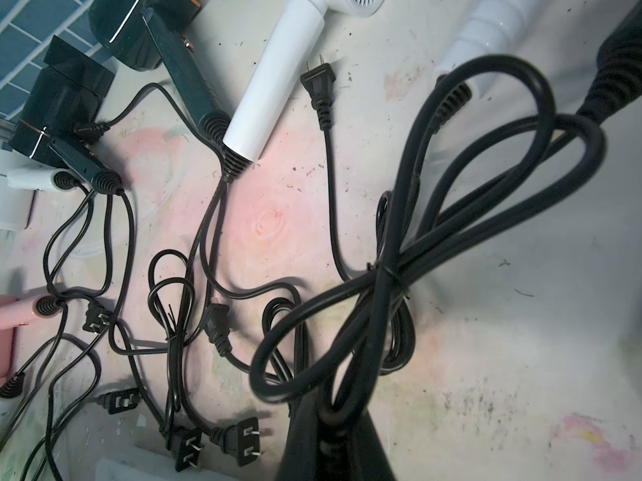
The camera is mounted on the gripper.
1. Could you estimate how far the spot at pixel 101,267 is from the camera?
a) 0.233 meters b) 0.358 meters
b
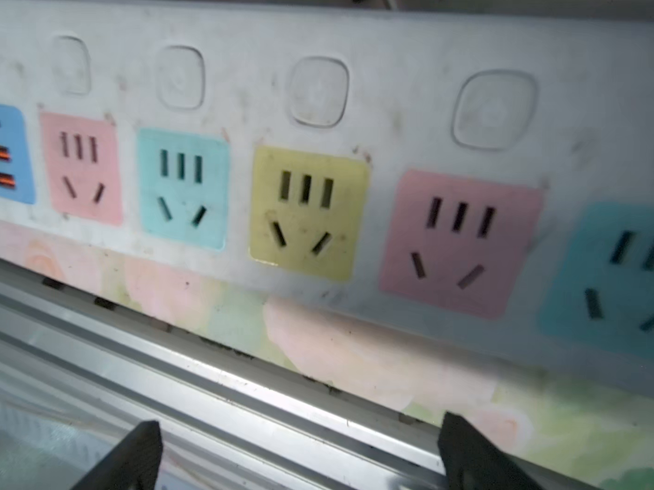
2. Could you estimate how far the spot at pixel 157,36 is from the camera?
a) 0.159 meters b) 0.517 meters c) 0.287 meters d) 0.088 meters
d
